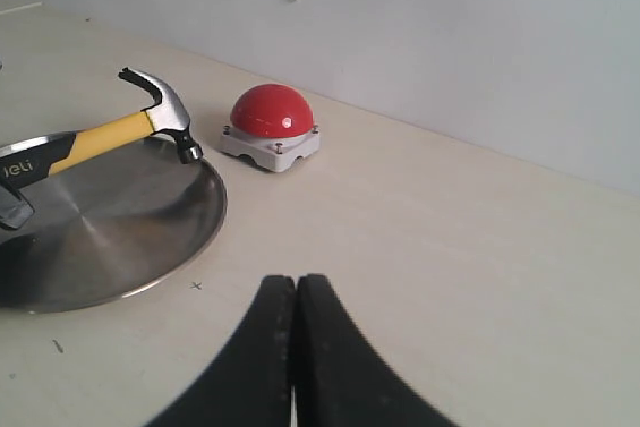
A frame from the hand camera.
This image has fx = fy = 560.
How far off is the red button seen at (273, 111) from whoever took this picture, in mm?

583

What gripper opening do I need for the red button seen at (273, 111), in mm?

85

